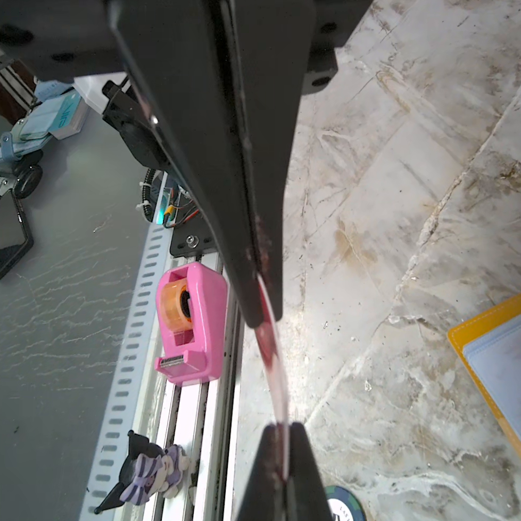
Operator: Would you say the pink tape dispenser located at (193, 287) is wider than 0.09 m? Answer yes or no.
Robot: No
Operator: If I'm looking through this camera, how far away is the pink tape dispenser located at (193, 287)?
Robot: About 324 mm.
